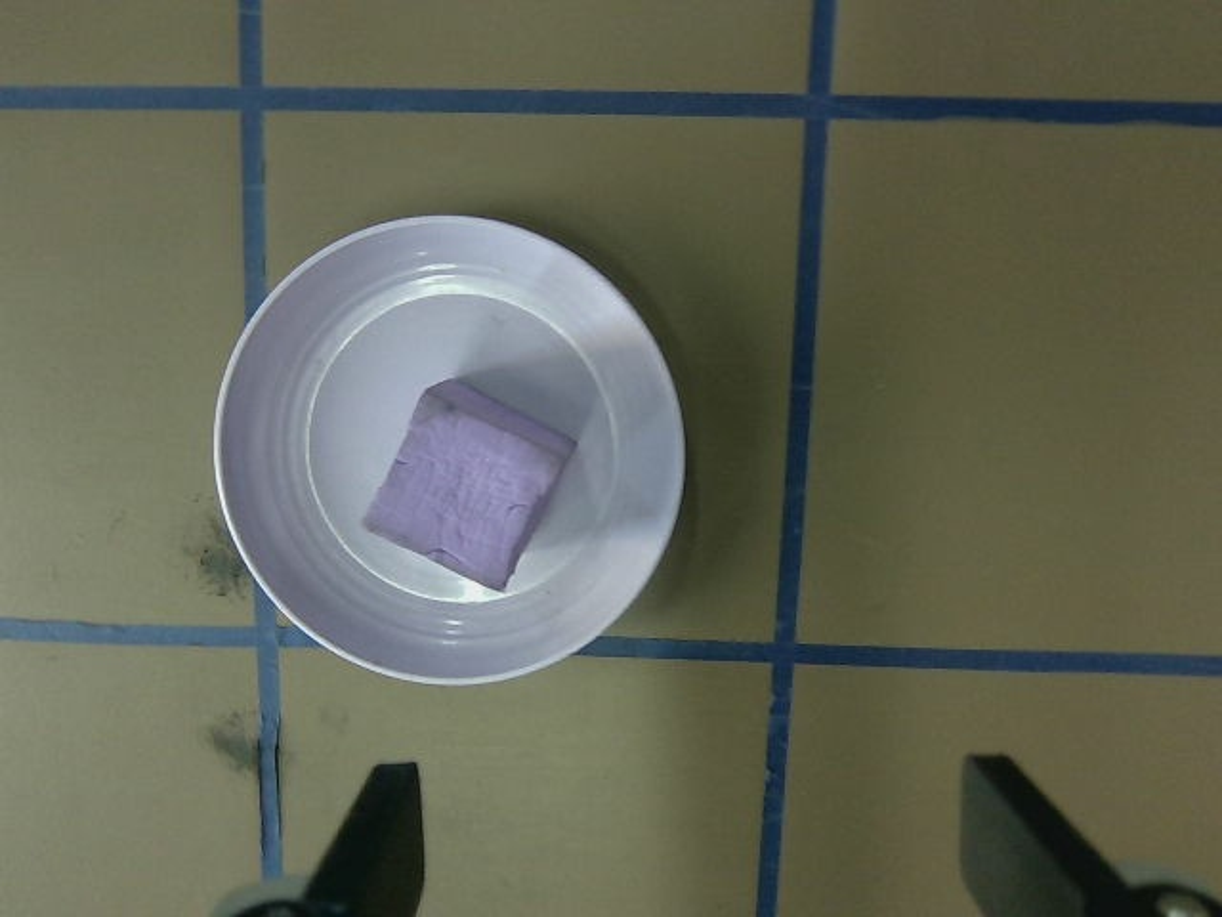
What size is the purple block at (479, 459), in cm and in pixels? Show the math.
Real size: about 7.2 cm
Edge pixels: (433, 558), (505, 405)
Size in pixels = sqrt((505 - 433)^2 + (558 - 405)^2) = 169 px
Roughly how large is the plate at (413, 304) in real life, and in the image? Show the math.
Real size: about 19.8 cm
Edge pixels: (214, 449), (682, 449)
Size in pixels = 682 - 214 = 468 px
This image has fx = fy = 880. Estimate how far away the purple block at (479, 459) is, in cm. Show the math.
Distance = focal length * real size / size in pixels = 880 * 7.2 / 169 = 37.5 cm
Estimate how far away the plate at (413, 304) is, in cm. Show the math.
Distance = focal length * real size / size in pixels = 880 * 19.8 / 468 = 37.2 cm
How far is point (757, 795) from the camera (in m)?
0.42
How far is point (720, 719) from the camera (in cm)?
41.1
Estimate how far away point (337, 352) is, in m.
0.39
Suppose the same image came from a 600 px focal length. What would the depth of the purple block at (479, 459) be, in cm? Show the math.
Distance = focal length * real size / size in pixels = 600 * 7.2 / 169 = 25.6 cm
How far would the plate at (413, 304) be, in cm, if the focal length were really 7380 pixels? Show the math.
Distance = focal length * real size / size in pixels = 7380 * 19.8 / 468 = 312.2 cm
